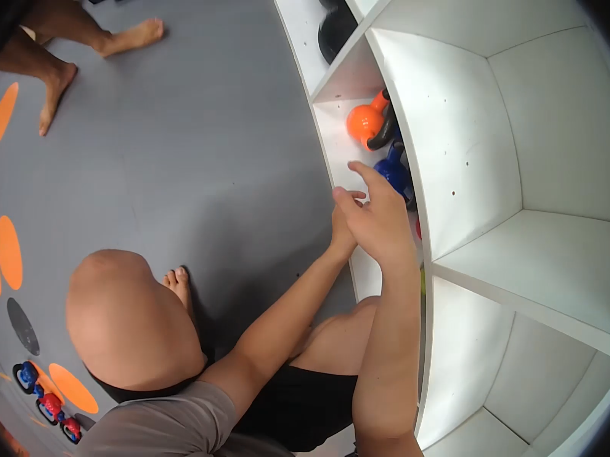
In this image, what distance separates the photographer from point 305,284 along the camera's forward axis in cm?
35.2

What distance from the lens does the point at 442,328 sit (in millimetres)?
305

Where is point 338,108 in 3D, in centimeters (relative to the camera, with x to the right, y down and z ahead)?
(8.5, -30.0, 52.9)

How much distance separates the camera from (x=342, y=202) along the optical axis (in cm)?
25.8

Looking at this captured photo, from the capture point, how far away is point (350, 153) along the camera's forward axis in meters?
0.55

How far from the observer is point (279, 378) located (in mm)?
371

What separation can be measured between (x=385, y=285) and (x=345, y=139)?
1.416 feet

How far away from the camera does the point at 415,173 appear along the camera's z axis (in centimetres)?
25.8

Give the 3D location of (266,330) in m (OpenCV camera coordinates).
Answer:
(-0.055, 0.149, 0.318)

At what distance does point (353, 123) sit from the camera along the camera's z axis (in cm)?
49.9

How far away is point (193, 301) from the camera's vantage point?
0.51 metres

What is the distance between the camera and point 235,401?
20.3 cm

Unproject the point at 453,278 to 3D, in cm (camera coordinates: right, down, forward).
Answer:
(17.1, 5.7, 22.6)
